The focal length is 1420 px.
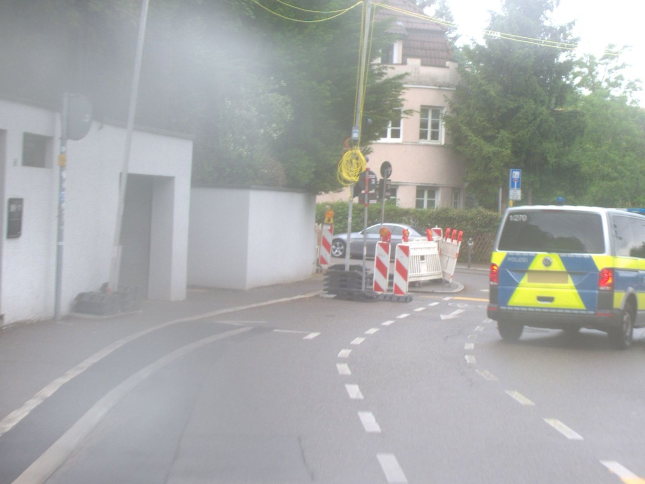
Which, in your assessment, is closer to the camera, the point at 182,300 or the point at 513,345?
the point at 513,345

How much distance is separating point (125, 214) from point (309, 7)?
12299 millimetres

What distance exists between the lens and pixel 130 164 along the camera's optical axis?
21280mm

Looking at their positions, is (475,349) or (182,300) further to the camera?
(182,300)

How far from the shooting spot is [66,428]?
1004 centimetres

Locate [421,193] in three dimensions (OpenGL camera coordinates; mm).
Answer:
(3904, 1869, -55515)

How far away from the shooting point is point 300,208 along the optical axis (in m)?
31.2

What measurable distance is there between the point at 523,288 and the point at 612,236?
136 cm

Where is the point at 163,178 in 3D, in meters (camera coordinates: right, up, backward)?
(-2.69, 1.06, -23.87)

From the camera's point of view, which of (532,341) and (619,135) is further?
(619,135)

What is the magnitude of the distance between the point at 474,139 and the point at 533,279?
36083 millimetres

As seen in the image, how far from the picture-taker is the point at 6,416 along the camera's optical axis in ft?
33.5

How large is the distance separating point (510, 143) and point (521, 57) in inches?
132

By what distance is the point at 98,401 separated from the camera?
11299 mm

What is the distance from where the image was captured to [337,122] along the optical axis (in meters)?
32.3

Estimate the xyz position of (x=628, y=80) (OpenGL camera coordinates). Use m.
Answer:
(16.19, 8.46, -75.05)

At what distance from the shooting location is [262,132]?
2866cm

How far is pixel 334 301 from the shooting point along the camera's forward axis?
26884 millimetres

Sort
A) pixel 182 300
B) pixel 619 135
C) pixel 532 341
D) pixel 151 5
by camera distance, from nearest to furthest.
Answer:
pixel 532 341
pixel 151 5
pixel 182 300
pixel 619 135

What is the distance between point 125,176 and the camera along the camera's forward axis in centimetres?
2102

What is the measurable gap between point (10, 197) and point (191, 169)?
746cm

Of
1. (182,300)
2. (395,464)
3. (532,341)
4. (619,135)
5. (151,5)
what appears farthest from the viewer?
(619,135)

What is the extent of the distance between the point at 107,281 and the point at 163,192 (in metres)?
3.67
